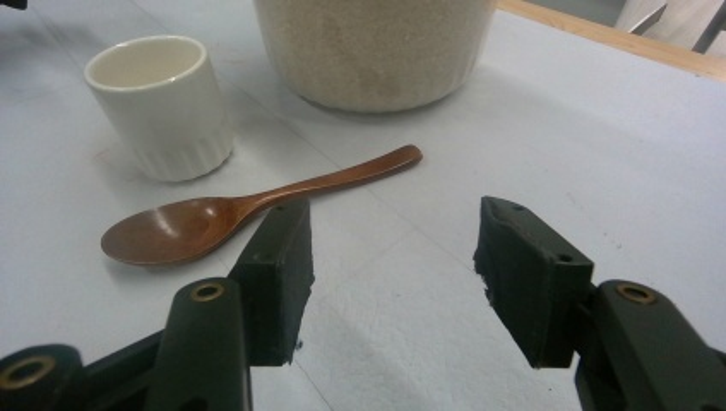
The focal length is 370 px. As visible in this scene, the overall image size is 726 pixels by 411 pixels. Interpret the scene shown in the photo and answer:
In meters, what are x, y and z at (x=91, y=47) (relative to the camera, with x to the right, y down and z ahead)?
(-0.267, -0.156, 0.364)

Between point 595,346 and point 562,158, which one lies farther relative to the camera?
point 562,158

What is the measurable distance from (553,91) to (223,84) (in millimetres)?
273

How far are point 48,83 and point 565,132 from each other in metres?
0.423

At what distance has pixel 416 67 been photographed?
0.771ft

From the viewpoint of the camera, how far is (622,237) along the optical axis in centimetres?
20.0

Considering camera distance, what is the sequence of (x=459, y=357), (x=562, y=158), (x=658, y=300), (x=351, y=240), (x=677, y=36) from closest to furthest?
1. (x=658, y=300)
2. (x=459, y=357)
3. (x=351, y=240)
4. (x=562, y=158)
5. (x=677, y=36)

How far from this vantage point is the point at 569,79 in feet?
1.011

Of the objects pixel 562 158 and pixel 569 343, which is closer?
pixel 569 343

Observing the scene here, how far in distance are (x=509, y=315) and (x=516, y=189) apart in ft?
0.514

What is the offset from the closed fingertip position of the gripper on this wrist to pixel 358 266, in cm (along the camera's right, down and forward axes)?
(-1.1, 2.5, 7.9)

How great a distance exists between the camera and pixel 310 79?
252 millimetres

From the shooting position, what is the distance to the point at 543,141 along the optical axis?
0.838 ft

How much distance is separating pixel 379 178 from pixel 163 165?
12.9 cm

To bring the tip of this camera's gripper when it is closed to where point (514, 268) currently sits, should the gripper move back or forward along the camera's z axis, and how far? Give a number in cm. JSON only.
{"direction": "back", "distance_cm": 3.1}

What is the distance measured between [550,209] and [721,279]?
0.083 metres

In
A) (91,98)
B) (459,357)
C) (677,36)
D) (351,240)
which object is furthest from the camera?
(677,36)

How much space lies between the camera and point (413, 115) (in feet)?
0.913

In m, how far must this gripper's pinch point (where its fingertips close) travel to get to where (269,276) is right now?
0.049

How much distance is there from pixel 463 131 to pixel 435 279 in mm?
125

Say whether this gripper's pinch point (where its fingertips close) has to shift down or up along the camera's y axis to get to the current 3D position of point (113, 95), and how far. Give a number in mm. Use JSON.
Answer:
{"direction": "up", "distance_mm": 61}

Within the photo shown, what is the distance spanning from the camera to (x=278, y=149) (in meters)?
0.256

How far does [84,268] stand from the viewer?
0.637 ft

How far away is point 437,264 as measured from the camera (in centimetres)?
19.1

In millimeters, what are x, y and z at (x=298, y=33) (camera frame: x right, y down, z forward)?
(-39, -106, 229)

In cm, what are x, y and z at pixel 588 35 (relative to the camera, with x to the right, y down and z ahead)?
(25.6, -19.3, 41.9)
